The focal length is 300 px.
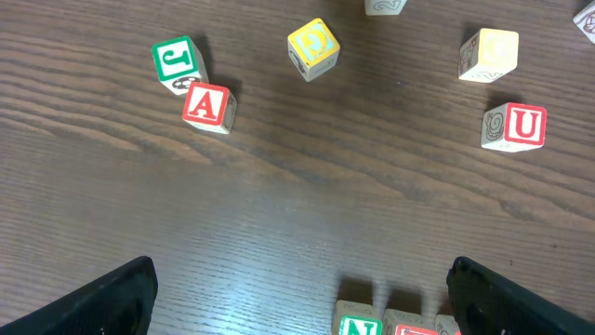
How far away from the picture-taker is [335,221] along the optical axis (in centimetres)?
24.7

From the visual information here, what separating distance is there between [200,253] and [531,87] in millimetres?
312

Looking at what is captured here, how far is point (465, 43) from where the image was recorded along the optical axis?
25.9cm

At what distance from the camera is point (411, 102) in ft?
0.835

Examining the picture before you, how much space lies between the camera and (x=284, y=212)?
24.8cm

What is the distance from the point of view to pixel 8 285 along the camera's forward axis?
243 mm

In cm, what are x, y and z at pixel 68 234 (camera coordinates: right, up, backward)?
(-19.2, -5.5, -24.7)

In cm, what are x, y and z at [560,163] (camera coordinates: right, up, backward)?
(21.8, 0.4, -25.0)

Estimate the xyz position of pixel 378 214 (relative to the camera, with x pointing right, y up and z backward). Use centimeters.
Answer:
(6.4, -3.8, -24.7)

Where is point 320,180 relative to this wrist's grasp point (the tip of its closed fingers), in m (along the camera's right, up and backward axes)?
(0.018, 0.023, -0.154)

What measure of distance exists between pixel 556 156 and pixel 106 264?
0.384m

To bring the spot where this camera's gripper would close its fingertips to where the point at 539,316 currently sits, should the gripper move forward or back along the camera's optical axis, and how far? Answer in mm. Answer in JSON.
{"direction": "back", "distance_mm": 37}

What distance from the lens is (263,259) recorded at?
0.245 metres

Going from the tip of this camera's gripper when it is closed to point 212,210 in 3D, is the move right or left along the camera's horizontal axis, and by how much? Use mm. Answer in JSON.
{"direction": "left", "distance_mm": 71}

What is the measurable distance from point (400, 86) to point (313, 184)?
4.39 inches

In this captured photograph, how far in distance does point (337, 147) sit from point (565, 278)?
0.214 meters

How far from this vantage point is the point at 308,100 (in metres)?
0.255

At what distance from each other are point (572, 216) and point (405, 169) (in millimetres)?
142

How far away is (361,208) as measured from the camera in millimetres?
248

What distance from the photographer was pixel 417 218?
0.247 metres

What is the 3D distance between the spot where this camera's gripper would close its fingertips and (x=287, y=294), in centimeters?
16.2

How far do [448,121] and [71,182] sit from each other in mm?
321
